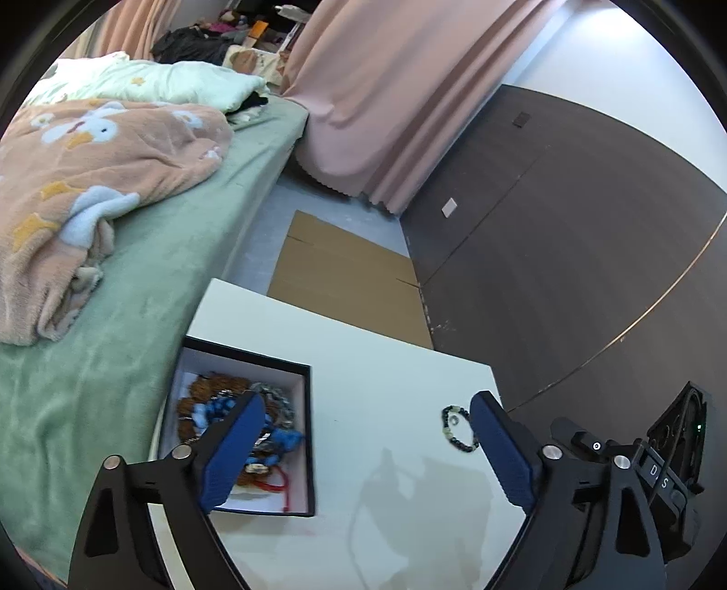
Prompt: What's the distance from my viewpoint to the black box located at (300, 484)? [millimeters] Roughly is fine. Return JSON.
Response: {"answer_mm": 166}

Prompt: Could you estimate how far the bed located at (150, 254) is from the camera? [millimeters] Roughly is fine. Return JSON.
Response: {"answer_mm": 242}

Prompt: nearer the camera? the spot at pixel (379, 491) or the spot at pixel (460, 375)
Return JSON.
Response: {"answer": "spot at pixel (379, 491)"}

Prompt: Looking at this photo, what's the depth of the spot at pixel (395, 145)? [millimeters] Roughly is fine. Return JSON.
Response: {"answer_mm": 1286}

Prompt: Nearer to camera: the spot at pixel (460, 364), or the spot at pixel (395, 169)? Return JSON.
Response: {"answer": "spot at pixel (460, 364)"}

